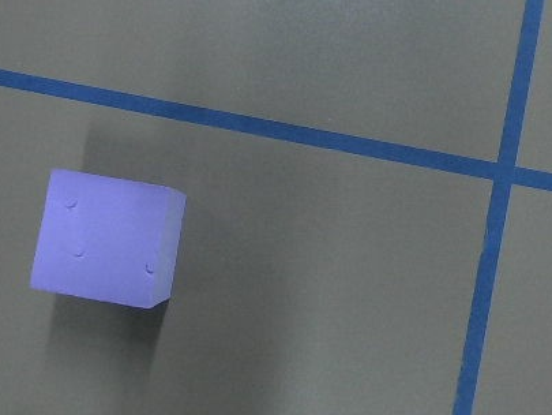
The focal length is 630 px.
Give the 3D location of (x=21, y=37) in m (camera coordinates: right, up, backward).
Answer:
(-0.156, 0.104, -0.370)

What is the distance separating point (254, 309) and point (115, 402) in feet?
0.315

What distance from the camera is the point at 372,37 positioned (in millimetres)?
371

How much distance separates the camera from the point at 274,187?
0.367m

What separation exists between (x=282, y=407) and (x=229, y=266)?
0.084 meters

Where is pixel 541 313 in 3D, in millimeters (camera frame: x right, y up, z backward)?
(147, -58, -365)

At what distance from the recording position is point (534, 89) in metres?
0.370

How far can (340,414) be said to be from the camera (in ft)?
1.189

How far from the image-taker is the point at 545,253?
0.367 m

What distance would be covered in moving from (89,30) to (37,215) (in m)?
0.115

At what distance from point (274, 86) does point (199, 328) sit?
0.147 m

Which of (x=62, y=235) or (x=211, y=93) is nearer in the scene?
(x=62, y=235)

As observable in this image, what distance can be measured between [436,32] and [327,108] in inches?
3.07

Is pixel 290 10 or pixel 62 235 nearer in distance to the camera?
pixel 62 235

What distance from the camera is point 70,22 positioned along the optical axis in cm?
37.0

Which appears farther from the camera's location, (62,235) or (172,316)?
(172,316)

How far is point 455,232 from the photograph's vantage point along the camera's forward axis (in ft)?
1.203

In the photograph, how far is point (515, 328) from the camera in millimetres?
365

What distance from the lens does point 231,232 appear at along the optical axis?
1.201ft

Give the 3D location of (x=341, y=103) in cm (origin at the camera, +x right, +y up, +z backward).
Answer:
(3.8, 6.1, -36.9)

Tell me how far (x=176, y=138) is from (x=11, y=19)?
0.127 m
